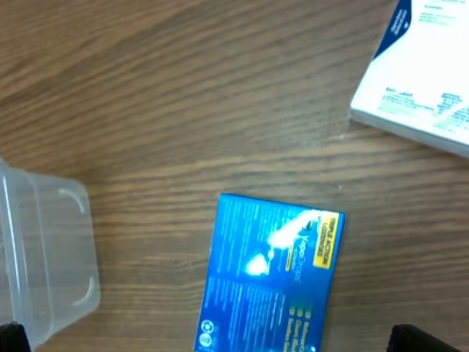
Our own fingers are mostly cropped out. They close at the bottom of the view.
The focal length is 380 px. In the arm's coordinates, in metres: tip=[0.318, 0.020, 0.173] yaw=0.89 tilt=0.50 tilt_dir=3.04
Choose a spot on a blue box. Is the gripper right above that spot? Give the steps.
Blue box: at (276, 238)
Where the gripper would land: (271, 258)
Gap right in the image: about 0.004 m
Gap up in the image: about 0.012 m
Image right, in the arm's axes = (cos(yaw), sin(yaw)) = (cos(0.89), sin(0.89)) = (0.629, 0.777)
Image up, in the arm's axes = (-sin(yaw), cos(yaw)) = (-0.777, 0.629)
Move = gap right * image right + gap up * image up = 0.004 * (0.629, 0.777) + 0.012 * (-0.777, 0.629) = (-0.007, 0.011) m
Target = tip + move = (0.318, 0.020) + (-0.007, 0.011) = (0.311, 0.031) m
Distance to move = sqrt((-0.007)^2 + 0.011^2) = 0.013 m
Lined up (within 0.02 m)? 0.013 < 0.02, so yes
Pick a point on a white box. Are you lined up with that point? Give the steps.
White box: at (441, 92)
Where the gripper would land: (271, 258)
Gap right in the image: about 0.093 m
Gap up in the image: about 0.096 m
Image right, in the arm's axes = (cos(yaw), sin(yaw)) = (cos(0.89), sin(0.89)) = (0.629, 0.777)
Image up, in the arm's axes = (-sin(yaw), cos(yaw)) = (-0.777, 0.629)
Move = gap right * image right + gap up * image up = 0.093 * (0.629, 0.777) + 0.096 * (-0.777, 0.629) = (-0.016, 0.133) m
Target = tip + move = (0.318, 0.020) + (-0.016, 0.133) = (0.302, 0.153) m
Distance to move = sqrt((-0.016)^2 + 0.133^2) = 0.134 m
Lined up (within 0.02 m)? 0.134 >= 0.02, so no
